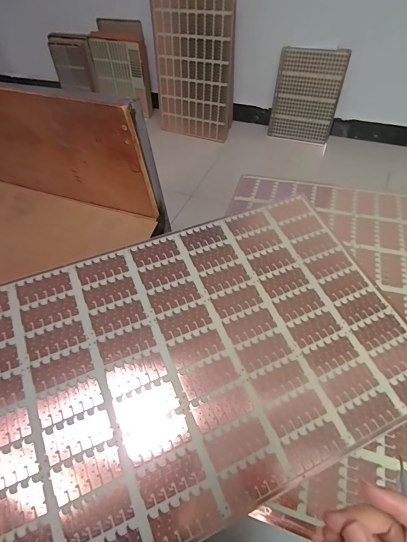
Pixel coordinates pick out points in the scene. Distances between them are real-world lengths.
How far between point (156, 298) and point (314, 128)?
141.2 cm

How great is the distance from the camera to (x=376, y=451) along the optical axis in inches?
15.13

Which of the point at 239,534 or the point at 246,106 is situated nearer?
the point at 239,534

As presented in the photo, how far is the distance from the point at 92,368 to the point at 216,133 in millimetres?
1429

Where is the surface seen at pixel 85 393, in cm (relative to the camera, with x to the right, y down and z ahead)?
(-15.5, 16.0, 39.8)

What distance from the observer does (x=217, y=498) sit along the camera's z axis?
0.36m

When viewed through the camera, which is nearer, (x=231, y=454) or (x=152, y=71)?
(x=231, y=454)

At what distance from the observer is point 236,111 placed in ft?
5.53

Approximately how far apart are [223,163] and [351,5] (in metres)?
0.85

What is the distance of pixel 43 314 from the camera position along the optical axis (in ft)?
1.45

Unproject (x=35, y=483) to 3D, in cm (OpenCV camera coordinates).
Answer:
(-19.5, 24.7, 35.3)

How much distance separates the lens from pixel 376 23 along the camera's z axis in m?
1.31

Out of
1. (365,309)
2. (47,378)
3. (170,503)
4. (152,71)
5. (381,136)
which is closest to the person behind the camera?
(170,503)

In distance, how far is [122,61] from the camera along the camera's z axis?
5.226 ft

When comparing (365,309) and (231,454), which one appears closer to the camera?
(231,454)

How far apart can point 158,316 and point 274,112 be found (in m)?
1.42

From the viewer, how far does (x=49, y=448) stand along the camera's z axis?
0.37 metres

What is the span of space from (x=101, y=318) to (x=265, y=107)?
1581mm

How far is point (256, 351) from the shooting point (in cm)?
44.2

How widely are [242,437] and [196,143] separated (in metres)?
1.55

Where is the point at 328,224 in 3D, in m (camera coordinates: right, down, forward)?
(0.252, -0.094, 0.612)

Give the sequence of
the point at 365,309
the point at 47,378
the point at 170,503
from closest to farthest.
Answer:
the point at 170,503, the point at 47,378, the point at 365,309

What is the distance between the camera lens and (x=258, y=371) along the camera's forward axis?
1.405ft
